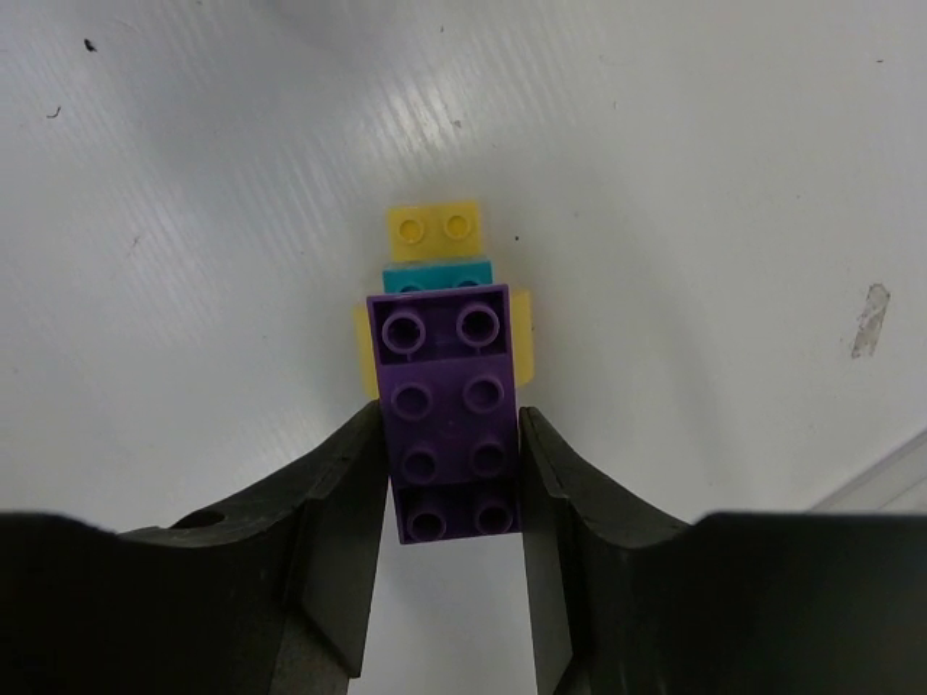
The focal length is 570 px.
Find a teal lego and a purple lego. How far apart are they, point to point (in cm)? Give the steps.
Teal lego: pixel (438, 277), depth ≈ 16.2 cm
Purple lego: pixel (451, 413), depth ≈ 13.0 cm
Gap in the image plane ≈ 3.5 cm
Depth gap = 16.2 - 13.0 = 3.2 cm
Straight-line distance = √(gap in the image plane² + depth gap²) = √(3.5² + 3.2²) = 4.7 cm
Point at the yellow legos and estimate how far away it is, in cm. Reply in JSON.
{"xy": [436, 226], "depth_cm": 19.1}
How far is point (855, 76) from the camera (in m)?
0.200
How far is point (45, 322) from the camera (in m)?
0.203
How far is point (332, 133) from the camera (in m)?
0.193
